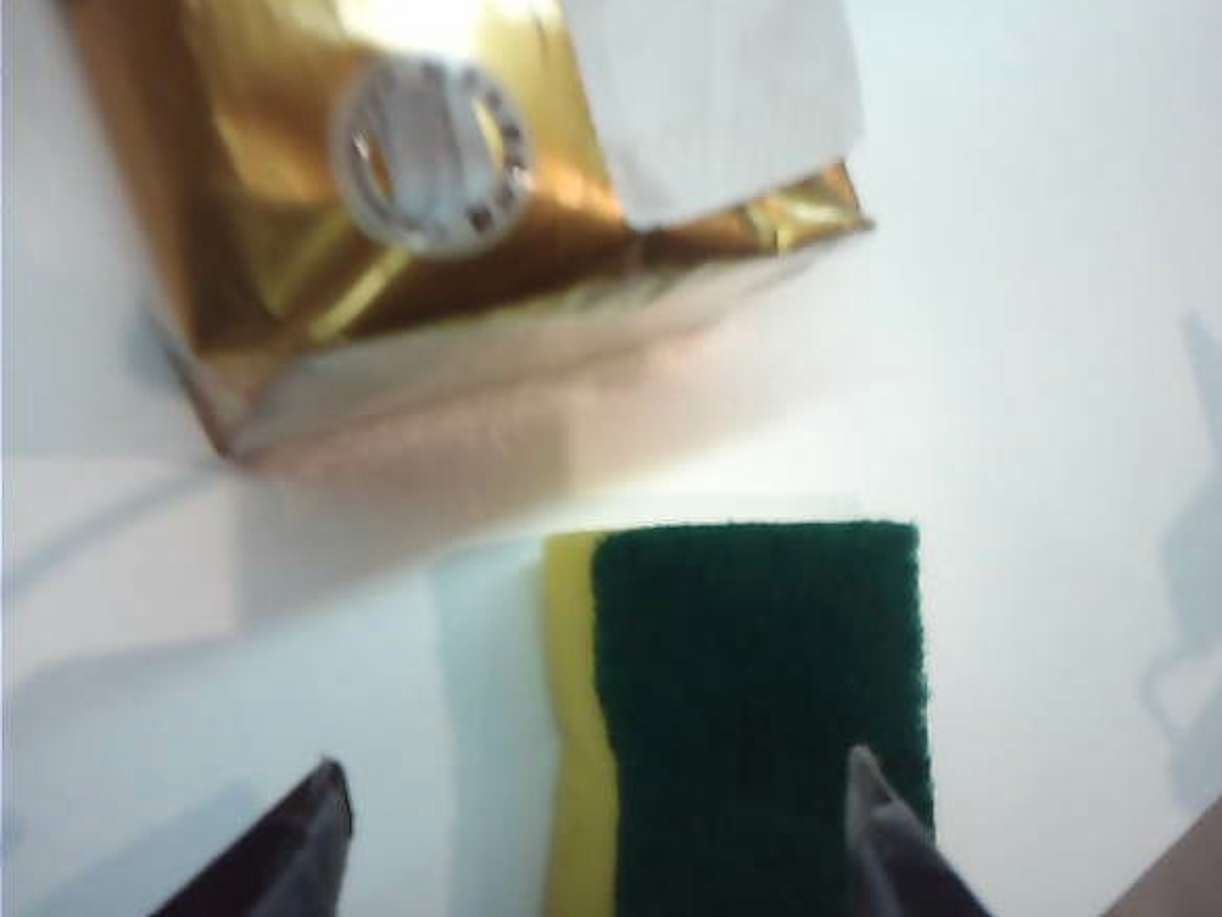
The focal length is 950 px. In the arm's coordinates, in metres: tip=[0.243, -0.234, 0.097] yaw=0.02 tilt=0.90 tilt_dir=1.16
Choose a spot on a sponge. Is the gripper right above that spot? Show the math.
Sponge: pixel (754, 708)
Where the gripper would land: (413, 750)
Error right in the picture ≈ 0.050 m
Error up in the picture ≈ 0.008 m
Picture right, in the arm's axes = (cos(yaw), sin(yaw)) = (cos(0.02), sin(0.02)) = (1.000, 0.020)
Picture up, in the arm's axes = (-sin(yaw), cos(yaw)) = (-0.020, 1.000)
Move = error right × picture right + error up × picture up = 0.050 × (1.000, 0.020) + 0.008 × (-0.020, 1.000) = (0.050, 0.009) m
New position = tip + move = (0.243, -0.234) + (0.050, 0.009) = (0.293, -0.225) m
Length of the move = √(0.050² + 0.009²) = 0.051 m
Lined up (within 0.02 m)? 0.051 ≥ 0.02, so no
